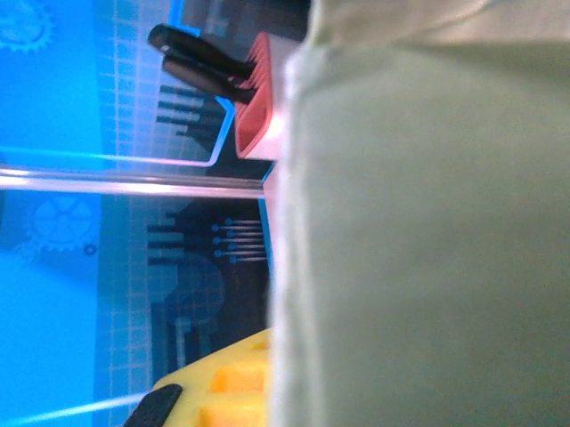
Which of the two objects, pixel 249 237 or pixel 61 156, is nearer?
pixel 61 156

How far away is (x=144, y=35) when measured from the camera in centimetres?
56.2

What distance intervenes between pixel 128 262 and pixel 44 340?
8.63 inches

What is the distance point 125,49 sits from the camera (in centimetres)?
57.9

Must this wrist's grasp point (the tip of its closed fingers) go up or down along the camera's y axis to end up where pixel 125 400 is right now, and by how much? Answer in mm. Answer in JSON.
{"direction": "down", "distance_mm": 337}

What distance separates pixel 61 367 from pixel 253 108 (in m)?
0.638

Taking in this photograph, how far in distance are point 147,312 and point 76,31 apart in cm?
56.3

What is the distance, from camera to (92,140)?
2.491 feet

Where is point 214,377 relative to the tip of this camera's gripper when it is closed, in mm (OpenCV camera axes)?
(-15, -3, -26)

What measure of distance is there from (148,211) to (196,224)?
0.125 meters

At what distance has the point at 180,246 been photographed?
2.888 ft

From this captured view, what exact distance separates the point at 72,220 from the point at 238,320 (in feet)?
1.502

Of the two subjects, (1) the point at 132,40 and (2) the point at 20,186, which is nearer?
(1) the point at 132,40

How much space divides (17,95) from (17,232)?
0.989 ft

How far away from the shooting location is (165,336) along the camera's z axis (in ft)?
2.550

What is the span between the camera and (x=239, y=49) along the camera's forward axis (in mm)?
614

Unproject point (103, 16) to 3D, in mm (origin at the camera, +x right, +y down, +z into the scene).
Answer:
(-278, -306, 525)

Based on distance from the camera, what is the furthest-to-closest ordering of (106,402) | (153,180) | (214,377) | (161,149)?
1. (153,180)
2. (161,149)
3. (106,402)
4. (214,377)

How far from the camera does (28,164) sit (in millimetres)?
787

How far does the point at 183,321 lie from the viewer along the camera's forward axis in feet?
2.646

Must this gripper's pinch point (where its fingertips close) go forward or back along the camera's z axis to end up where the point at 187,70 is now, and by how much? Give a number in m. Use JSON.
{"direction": "forward", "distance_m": 0.308}

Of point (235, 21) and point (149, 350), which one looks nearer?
point (235, 21)

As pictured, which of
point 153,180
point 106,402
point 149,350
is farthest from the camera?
point 153,180

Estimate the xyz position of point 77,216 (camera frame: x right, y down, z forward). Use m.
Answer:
(-0.491, -0.001, 0.816)

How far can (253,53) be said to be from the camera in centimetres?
45.0

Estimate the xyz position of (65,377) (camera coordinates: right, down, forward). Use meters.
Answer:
(-0.433, 0.315, 0.676)

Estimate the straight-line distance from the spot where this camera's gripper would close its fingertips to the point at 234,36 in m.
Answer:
0.610
